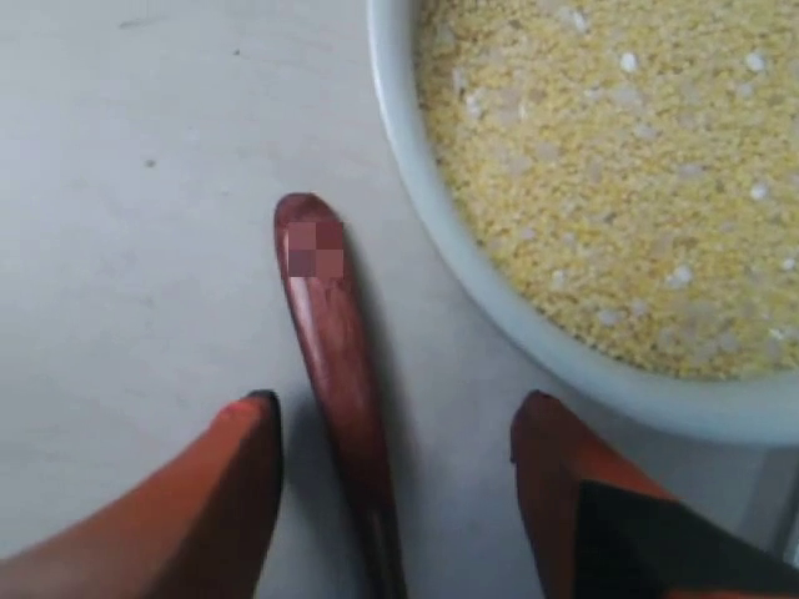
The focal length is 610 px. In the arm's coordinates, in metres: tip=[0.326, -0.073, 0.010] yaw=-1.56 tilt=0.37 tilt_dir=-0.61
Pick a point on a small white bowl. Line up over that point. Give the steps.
Small white bowl: pixel (753, 411)
Spot straight below the gripper: (390, 413)
Gap right in the picture ≈ 0.043 m
Gap up in the picture ≈ 0.014 m
Picture right, in the arm's axes = (cos(yaw), sin(yaw)) = (cos(-1.56), sin(-1.56)) = (0.011, -1.000)
Picture up, in the arm's axes = (-sin(yaw), cos(yaw)) = (1.000, 0.011)
Move = gap right × picture right + gap up × picture up = 0.043 × (0.011, -1.000) + 0.014 × (1.000, 0.011) = (0.014, -0.043) m
Goal = tip + move = (0.326, -0.073) + (0.014, -0.043) = (0.340, -0.116) m
Distance to move = √(0.014² + (-0.043)²) = 0.045 m
Lined up to begin with (within 0.02 m)? 0.045 ≥ 0.02, so no
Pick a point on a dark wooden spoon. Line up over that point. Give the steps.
Dark wooden spoon: pixel (317, 275)
Spot straight below the gripper: (390, 413)
Gap right in the picture ≈ -0.017 m
Gap up in the picture ≈ 0.031 m
Picture right, in the arm's axes = (cos(yaw), sin(yaw)) = (cos(-1.56), sin(-1.56)) = (0.011, -1.000)
Picture up, in the arm's axes = (-sin(yaw), cos(yaw)) = (1.000, 0.011)
Move = gap right × picture right + gap up × picture up = -0.017 × (0.011, -1.000) + 0.031 × (1.000, 0.011) = (0.031, 0.017) m
Goal = tip + move = (0.326, -0.073) + (0.031, 0.017) = (0.357, -0.056) m
Distance to move = √(0.031² + 0.017²) = 0.035 m
Lined up to begin with (within 0.02 m)? 0.035 ≥ 0.02, so no
